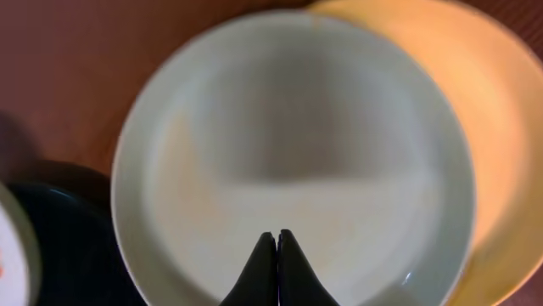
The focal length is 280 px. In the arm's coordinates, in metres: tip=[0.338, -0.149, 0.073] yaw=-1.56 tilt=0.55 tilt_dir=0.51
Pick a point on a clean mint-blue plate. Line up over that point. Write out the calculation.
Clean mint-blue plate: at (288, 135)
Going straight down, the gripper lands at: (305, 213)
Gap right in the picture: about -0.010 m
Gap up in the picture: about 0.049 m
Picture right, in the arm's axes = (cos(yaw), sin(yaw)) = (cos(-1.56), sin(-1.56)) = (0.011, -1.000)
Picture up, in the arm's axes = (-sin(yaw), cos(yaw)) = (1.000, 0.011)
Move = gap right * picture right + gap up * picture up = -0.010 * (0.011, -1.000) + 0.049 * (1.000, 0.011) = (0.049, 0.011) m
Target = tip + move = (0.338, -0.149) + (0.049, 0.011) = (0.387, -0.138) m
Distance to move = sqrt(0.049^2 + 0.011^2) = 0.050 m
Already lined up (within 0.02 m)? 0.050 >= 0.02, so no
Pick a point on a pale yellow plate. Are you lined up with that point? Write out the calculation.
Pale yellow plate: at (479, 101)
Going straight down, the gripper lands at: (305, 213)
Gap right in the picture: about 0.093 m
Gap up in the picture: about 0.065 m
Picture right, in the arm's axes = (cos(yaw), sin(yaw)) = (cos(-1.56), sin(-1.56)) = (0.011, -1.000)
Picture up, in the arm's axes = (-sin(yaw), cos(yaw)) = (1.000, 0.011)
Move = gap right * picture right + gap up * picture up = 0.093 * (0.011, -1.000) + 0.065 * (1.000, 0.011) = (0.066, -0.092) m
Target = tip + move = (0.338, -0.149) + (0.066, -0.092) = (0.404, -0.241) m
Distance to move = sqrt(0.066^2 + (-0.092)^2) = 0.113 m
Lined up (within 0.02 m)? 0.113 >= 0.02, so no
